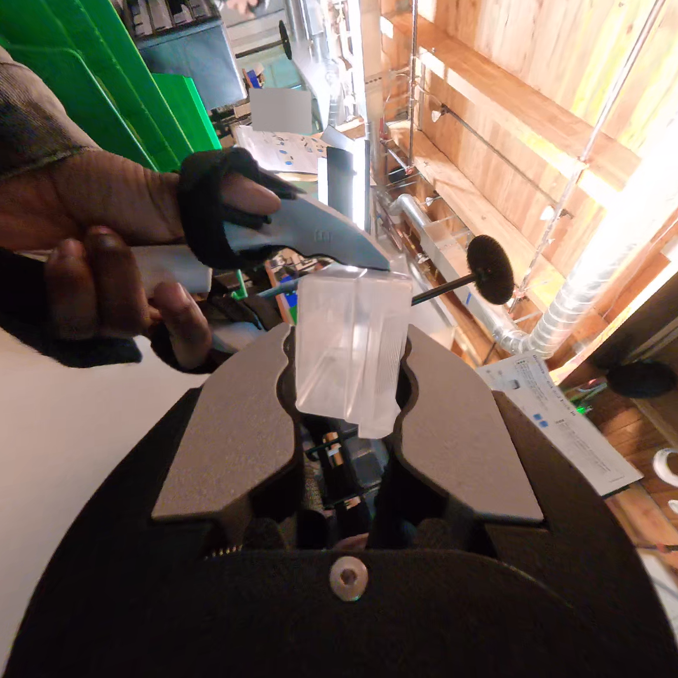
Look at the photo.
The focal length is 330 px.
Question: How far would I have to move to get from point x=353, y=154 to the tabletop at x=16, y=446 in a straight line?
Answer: 0.853 m

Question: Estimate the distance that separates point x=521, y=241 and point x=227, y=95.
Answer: 3.711 m

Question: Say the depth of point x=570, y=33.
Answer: 2.525 m

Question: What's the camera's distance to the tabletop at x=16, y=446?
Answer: 0.187 m

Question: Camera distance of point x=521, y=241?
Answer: 3.721 m

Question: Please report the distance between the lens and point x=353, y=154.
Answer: 0.835 m

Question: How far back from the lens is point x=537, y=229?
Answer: 3.518 m

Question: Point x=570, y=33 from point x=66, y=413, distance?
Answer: 3.796 m

